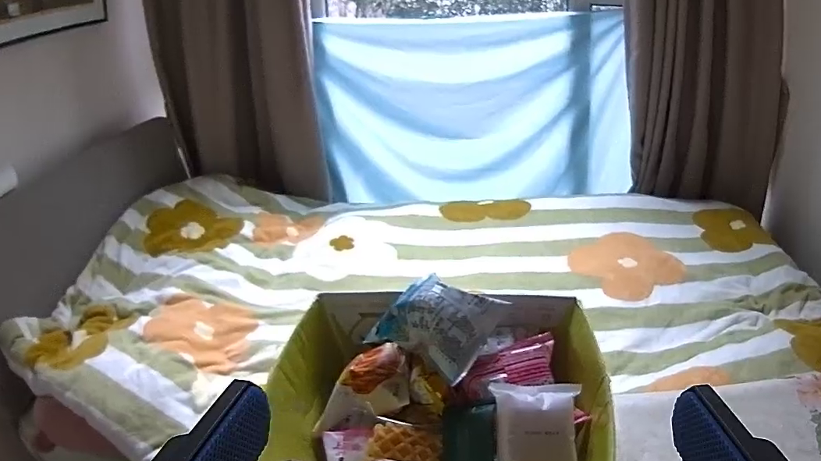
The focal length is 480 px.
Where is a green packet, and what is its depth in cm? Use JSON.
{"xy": [468, 455], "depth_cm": 40.4}
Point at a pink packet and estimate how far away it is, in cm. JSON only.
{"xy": [517, 366], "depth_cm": 46.3}
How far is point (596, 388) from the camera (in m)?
0.45
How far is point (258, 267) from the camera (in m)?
1.21
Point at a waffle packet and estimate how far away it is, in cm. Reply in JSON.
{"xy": [402, 455], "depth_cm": 41.1}
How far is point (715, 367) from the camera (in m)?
0.79
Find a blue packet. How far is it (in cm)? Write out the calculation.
Pixel: (437, 323)
Edge pixels: (392, 298), (486, 347)
Apparent span = √((486 − 392)² + (347 − 298)²) = 106 px
Real span ≈ 11.0 cm
Depth = focal length × real span / apparent span = 480 × 11.0 / 106 = 49.8 cm
